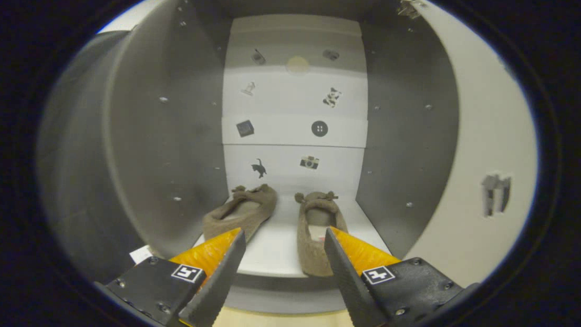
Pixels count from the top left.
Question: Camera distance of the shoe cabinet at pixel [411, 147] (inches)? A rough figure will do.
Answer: 8 in

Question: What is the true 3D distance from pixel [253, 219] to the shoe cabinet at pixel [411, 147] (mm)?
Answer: 272 mm

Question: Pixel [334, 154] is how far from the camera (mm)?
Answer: 379 mm

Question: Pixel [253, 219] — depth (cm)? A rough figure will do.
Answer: 25 cm

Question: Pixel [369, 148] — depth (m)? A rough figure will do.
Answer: 0.35 m

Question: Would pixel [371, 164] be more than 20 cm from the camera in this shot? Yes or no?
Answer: Yes

